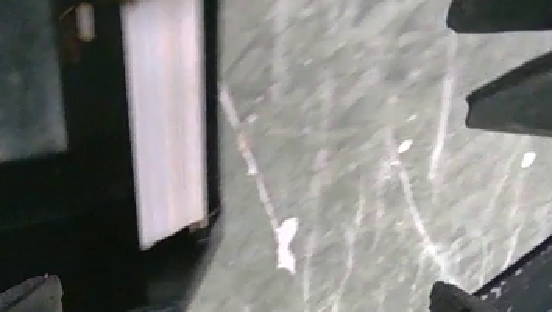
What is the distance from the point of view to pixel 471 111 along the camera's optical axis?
0.206 meters

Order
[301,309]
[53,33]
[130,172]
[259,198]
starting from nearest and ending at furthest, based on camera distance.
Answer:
[130,172] < [53,33] < [259,198] < [301,309]

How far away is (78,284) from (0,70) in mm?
84

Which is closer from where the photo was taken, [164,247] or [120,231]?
[164,247]

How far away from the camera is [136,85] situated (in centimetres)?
21.5

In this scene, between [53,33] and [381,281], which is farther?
[381,281]

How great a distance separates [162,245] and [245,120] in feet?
0.285

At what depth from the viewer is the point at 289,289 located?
35.5 cm

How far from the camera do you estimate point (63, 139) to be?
0.266 metres

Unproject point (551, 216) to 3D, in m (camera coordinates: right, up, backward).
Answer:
(0.187, -0.041, -0.457)

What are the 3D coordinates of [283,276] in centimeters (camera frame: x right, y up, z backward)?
(0.4, -6.4, -34.9)

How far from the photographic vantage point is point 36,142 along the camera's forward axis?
26.1cm

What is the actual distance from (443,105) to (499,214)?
100 mm

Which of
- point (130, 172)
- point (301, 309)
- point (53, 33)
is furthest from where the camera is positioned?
point (301, 309)

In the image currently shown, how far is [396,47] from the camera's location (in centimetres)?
34.0

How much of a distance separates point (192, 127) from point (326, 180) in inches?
5.02

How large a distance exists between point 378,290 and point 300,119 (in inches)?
5.01

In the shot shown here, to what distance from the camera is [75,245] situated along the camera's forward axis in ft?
0.833

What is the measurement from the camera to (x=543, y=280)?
477mm

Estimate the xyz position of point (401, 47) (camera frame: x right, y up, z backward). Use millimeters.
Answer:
(62, 53, -342)

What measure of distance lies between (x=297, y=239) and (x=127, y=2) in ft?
0.573

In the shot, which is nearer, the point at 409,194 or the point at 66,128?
the point at 66,128

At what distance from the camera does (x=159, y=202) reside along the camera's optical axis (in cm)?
23.3
